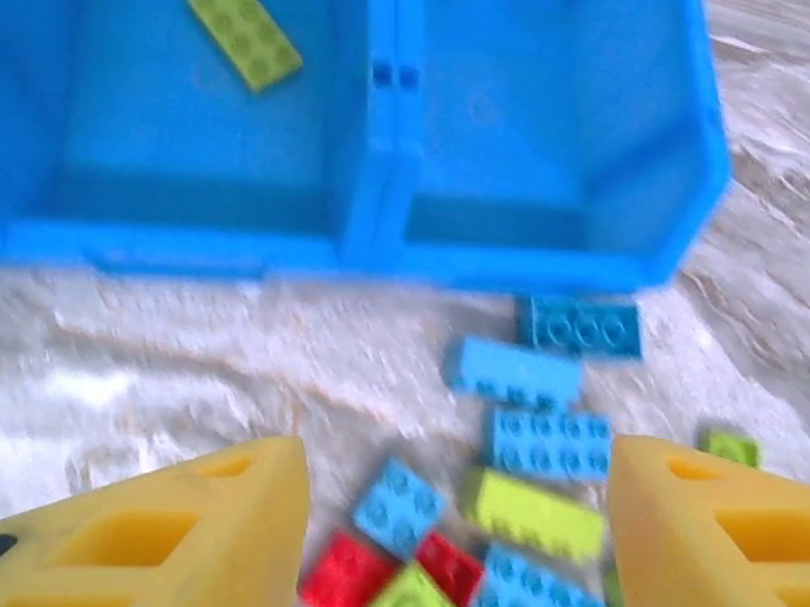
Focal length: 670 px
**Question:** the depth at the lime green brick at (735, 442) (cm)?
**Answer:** 37.2 cm.

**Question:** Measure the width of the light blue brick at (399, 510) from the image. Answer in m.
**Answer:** 0.033 m.

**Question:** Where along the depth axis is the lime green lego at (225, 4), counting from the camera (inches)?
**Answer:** 13.9 in.

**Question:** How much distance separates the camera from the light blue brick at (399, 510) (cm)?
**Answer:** 30.1 cm.

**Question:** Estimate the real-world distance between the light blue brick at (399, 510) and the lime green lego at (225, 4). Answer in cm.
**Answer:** 27.0 cm.

